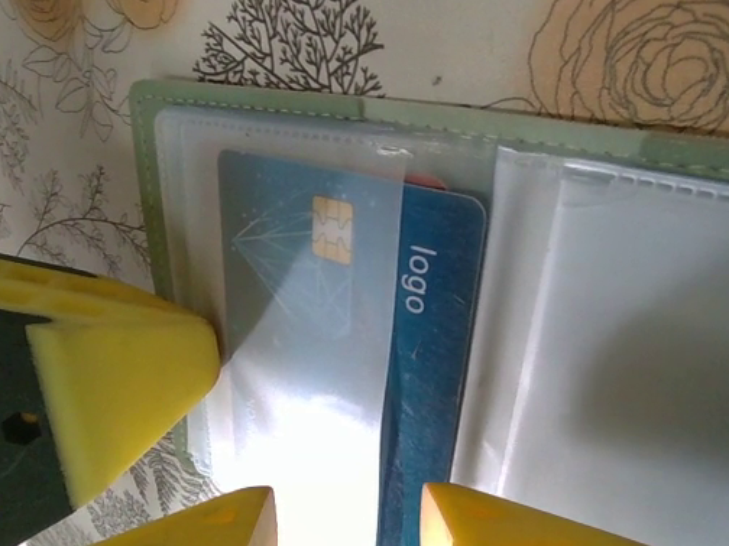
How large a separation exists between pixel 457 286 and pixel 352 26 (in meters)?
0.05

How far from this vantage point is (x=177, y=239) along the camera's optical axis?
13.4cm

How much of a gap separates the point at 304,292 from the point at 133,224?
0.06 meters

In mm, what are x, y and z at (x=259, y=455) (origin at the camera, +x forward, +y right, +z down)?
(141, -27, 47)

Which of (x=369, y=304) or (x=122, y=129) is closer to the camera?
(x=369, y=304)

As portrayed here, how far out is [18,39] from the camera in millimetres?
154

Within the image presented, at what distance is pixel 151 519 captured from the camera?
8.00 inches

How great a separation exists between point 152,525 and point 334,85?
75 millimetres

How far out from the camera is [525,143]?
0.08m

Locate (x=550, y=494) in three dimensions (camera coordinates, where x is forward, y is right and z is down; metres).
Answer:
(0.097, 0.032, 0.038)

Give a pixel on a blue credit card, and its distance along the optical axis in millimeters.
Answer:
[433,356], 100 millimeters

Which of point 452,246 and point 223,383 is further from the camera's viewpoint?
point 223,383

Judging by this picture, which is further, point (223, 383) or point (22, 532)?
point (223, 383)

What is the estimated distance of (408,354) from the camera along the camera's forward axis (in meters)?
0.10

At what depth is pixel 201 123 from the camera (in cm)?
11.9

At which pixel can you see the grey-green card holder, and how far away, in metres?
(454, 120), 0.087 metres

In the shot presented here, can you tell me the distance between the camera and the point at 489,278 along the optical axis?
0.296 ft

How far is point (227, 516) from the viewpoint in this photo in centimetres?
7.7
